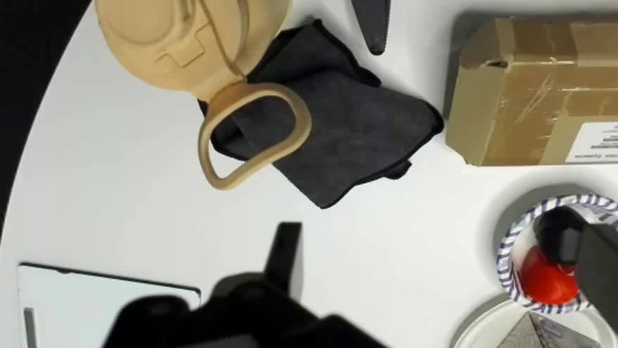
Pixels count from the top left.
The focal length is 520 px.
Give me the range from the camera to point x=412, y=151. Measure in centimeters. A rough figure will do.
Point x=412, y=151 sits about 50 cm away.

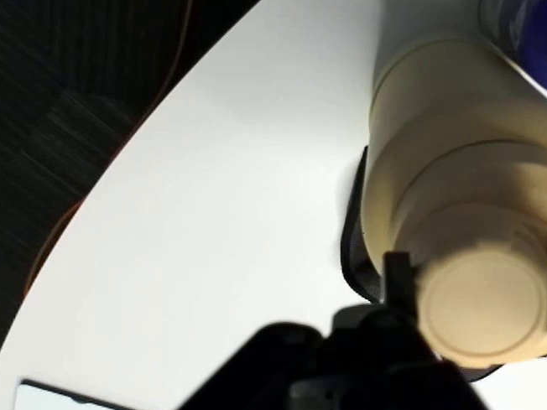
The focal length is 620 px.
Give me the range from the camera to point x=378, y=7. Measure in centimeters. A rough figure will do.
Point x=378, y=7 sits about 36 cm away.

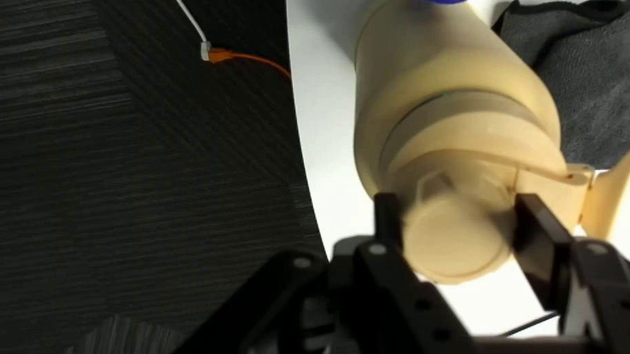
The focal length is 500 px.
Give me the range from the camera to point x=566, y=132. Measure in centimeters. A rough figure will do.
Point x=566, y=132 sits about 35 cm away.

